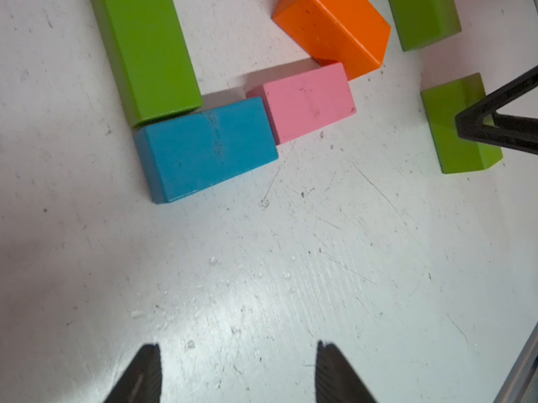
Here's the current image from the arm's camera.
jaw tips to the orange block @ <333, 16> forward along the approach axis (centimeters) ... 13.3
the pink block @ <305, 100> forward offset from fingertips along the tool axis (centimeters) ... 11.4
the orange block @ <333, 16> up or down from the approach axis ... up
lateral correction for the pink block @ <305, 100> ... right
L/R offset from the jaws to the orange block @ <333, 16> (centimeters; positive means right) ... +5.0
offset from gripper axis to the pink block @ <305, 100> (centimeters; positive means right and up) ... [+3.5, +2.9]
